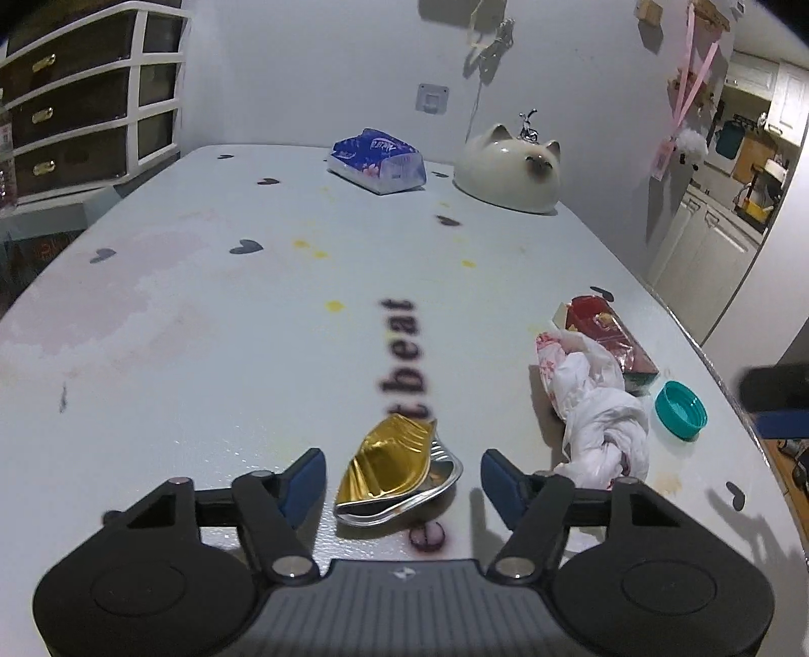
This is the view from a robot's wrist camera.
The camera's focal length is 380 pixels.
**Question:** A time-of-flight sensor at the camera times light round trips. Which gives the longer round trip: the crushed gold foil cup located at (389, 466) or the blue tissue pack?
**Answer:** the blue tissue pack

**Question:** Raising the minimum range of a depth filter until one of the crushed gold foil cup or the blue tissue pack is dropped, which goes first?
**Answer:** the crushed gold foil cup

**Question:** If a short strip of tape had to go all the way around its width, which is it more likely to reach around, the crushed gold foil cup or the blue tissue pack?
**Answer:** the crushed gold foil cup

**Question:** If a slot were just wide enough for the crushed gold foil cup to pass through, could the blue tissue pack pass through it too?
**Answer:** no

